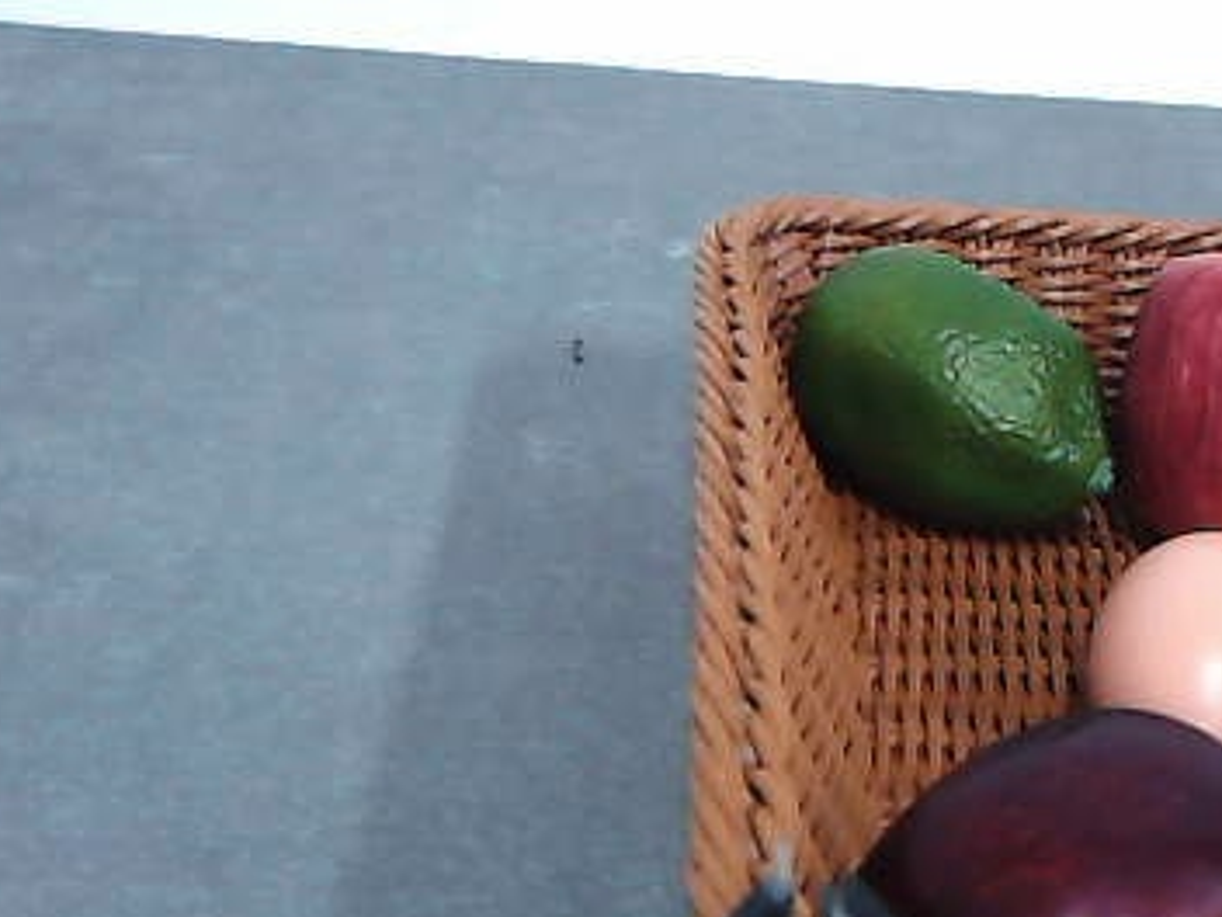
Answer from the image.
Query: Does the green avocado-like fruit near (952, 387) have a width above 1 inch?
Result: yes
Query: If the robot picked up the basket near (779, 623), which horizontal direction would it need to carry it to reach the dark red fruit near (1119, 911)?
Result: right
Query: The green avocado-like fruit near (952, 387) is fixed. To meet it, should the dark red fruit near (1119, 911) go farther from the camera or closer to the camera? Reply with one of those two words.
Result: farther
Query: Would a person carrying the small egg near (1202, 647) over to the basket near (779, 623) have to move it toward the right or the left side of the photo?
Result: left
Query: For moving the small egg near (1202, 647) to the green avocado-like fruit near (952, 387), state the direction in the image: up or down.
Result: up
